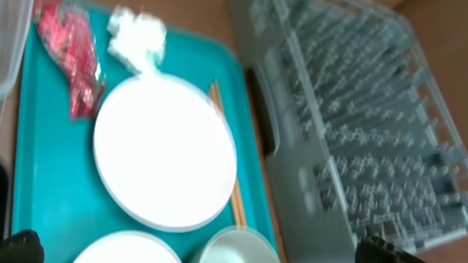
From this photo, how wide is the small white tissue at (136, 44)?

Approximately 6.4 cm.

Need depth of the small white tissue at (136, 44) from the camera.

Approximately 40.6 cm.

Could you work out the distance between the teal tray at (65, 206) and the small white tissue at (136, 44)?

Approximately 20.8 cm.

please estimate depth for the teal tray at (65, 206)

Approximately 31.7 cm.

